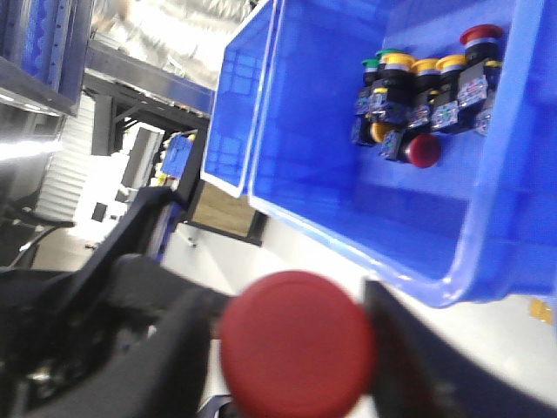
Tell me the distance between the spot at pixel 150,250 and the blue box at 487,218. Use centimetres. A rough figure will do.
16 cm.
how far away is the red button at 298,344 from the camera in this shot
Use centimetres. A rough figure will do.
9 cm.
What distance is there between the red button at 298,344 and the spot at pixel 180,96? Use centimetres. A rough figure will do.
101 cm.
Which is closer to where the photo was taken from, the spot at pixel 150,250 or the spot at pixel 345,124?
The spot at pixel 150,250.
